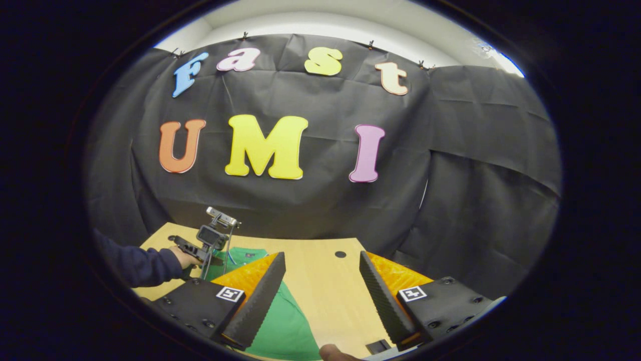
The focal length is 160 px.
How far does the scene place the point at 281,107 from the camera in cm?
62.7

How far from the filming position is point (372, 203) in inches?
31.62

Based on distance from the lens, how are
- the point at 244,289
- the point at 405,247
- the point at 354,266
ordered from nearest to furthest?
the point at 244,289 → the point at 354,266 → the point at 405,247

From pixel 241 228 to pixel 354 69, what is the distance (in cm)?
112.7

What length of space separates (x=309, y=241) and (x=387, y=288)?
0.752 metres

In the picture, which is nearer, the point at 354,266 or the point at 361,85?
the point at 354,266

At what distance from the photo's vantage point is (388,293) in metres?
0.068

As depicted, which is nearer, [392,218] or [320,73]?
[320,73]

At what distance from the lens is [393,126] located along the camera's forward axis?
0.726 m

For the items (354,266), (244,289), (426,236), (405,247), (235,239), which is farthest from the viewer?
(405,247)

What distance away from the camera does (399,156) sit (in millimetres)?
777

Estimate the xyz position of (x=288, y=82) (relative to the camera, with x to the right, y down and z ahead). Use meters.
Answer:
(-0.154, -0.551, 0.610)

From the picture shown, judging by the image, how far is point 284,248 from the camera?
68.1 centimetres

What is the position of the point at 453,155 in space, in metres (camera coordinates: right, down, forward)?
(0.736, -0.189, 0.656)

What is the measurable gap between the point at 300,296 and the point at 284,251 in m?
0.287

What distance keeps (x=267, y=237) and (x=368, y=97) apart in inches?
38.24

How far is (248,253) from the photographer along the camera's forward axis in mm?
587

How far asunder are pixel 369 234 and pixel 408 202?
12.06 inches

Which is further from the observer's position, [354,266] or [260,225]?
[260,225]

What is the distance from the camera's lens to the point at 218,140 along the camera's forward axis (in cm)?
58.8

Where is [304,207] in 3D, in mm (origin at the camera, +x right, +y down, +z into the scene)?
(-78, 116, 732)

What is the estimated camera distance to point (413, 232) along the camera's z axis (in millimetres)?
857

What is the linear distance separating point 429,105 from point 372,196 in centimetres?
77.7
